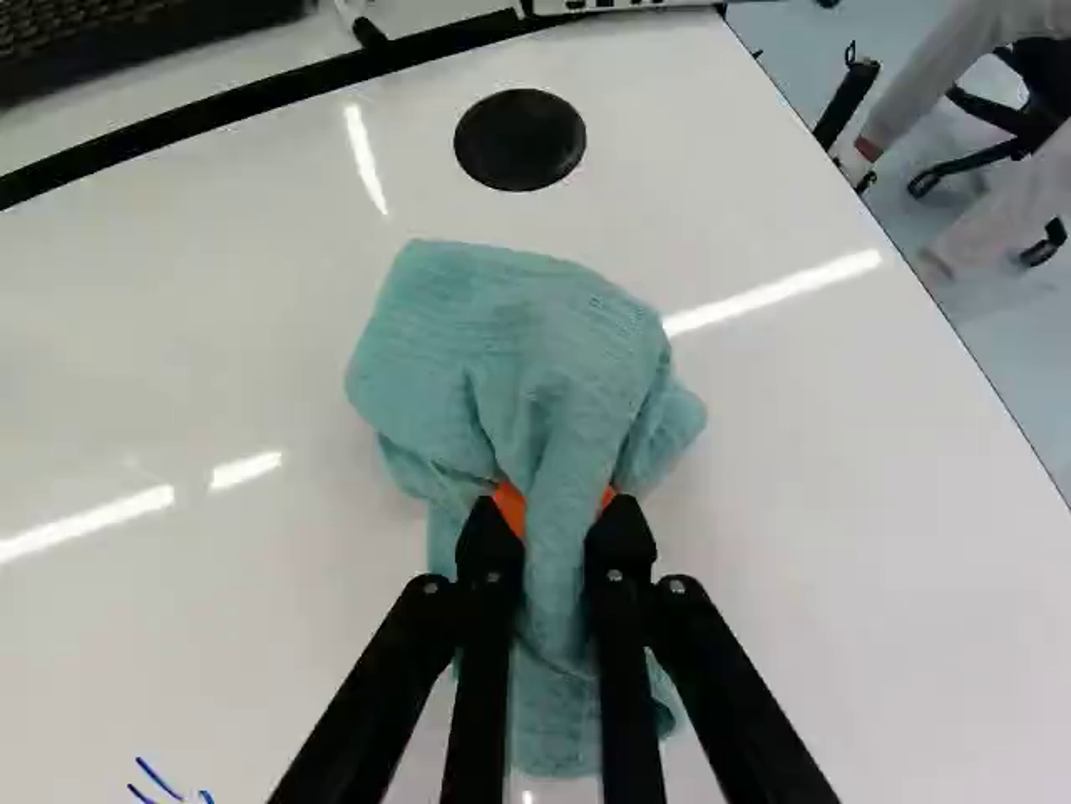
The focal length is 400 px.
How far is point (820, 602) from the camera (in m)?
0.196
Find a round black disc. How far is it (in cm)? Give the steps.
Pixel: (521, 138)
Endpoints: (454, 140), (586, 140)
Apparent size = 586 - 454 = 132 px
True size: about 9.1 cm
Depth = focal length * true size / apparent size = 400 * 9.1 / 132 = 27.6 cm
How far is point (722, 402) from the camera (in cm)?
22.3
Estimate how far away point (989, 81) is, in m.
1.321
